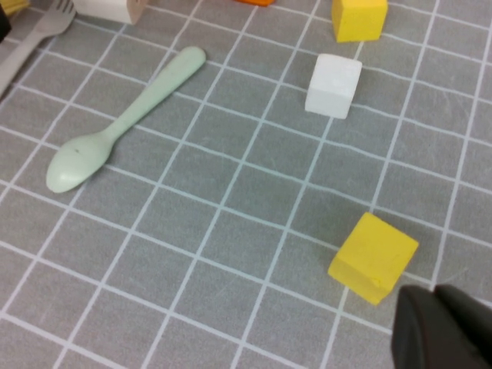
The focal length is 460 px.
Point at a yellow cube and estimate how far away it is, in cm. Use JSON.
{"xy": [374, 257], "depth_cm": 26.3}
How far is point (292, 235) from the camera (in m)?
0.307
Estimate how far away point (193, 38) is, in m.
0.387
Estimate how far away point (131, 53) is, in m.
0.381
